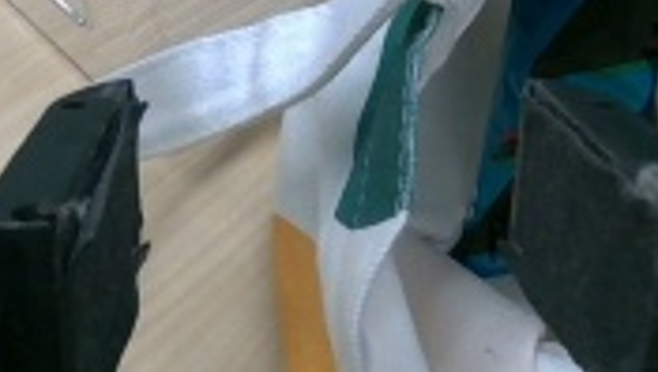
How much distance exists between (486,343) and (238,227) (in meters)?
0.089

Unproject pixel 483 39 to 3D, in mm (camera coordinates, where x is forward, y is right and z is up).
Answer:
(219, 41, 39)

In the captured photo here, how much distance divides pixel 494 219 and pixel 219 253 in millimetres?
88

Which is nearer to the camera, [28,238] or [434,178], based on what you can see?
[28,238]

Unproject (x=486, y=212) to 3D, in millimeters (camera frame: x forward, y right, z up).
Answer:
(245, 45, -7)

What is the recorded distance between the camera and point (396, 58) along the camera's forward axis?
0.155 m

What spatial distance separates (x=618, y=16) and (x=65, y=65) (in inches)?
8.54

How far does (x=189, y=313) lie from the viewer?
0.256 meters

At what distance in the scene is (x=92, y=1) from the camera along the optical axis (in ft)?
0.894

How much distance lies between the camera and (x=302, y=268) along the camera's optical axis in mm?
255

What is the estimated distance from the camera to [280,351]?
251mm

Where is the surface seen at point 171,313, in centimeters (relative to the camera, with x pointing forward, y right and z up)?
(25.6, -4.9, -3.9)

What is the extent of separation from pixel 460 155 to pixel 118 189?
16.4 centimetres

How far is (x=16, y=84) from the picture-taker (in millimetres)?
314

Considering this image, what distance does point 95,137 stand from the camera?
0.086m

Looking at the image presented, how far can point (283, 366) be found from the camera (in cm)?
24.7

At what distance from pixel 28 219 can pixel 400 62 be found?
0.310ft

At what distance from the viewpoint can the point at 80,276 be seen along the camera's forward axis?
0.075m

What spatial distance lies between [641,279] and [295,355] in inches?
6.97
